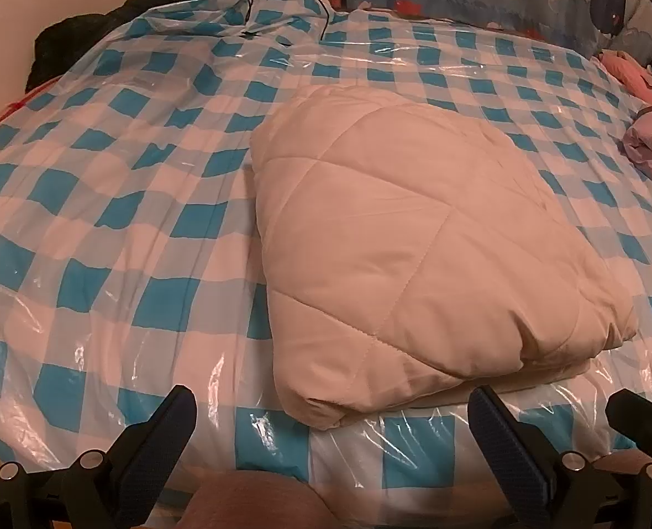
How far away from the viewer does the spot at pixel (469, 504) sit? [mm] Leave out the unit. 199
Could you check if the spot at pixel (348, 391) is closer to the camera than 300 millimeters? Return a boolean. True
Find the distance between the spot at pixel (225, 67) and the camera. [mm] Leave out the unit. 565
